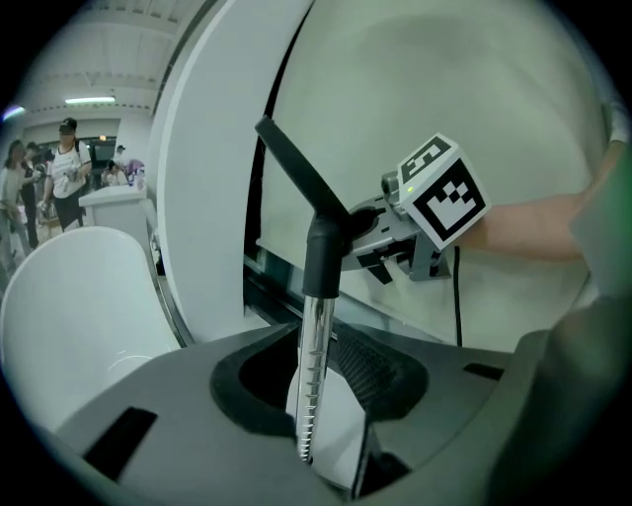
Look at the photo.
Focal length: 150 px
<question>How far does the camera sit from the black collar at 323,252, in cm? Leave out the unit.</question>
<answer>13.6</answer>
<question>If I'm looking through this camera, how far away is the wand at 312,366, in cm? Leave out the unit.</question>
<answer>13.3</answer>
<question>How far is pixel 189,186 from where the picture was taken, in cm? Leave out the unit.</question>
<answer>24.3</answer>
<question>Pixel 287,254 and pixel 279,310: which one is nearer to the camera?</question>
<answer>pixel 287,254</answer>
<question>Please tell me the depth of pixel 208,339 as seen from the camera. Use cm. Leave out the unit.</question>
<answer>40.1</answer>
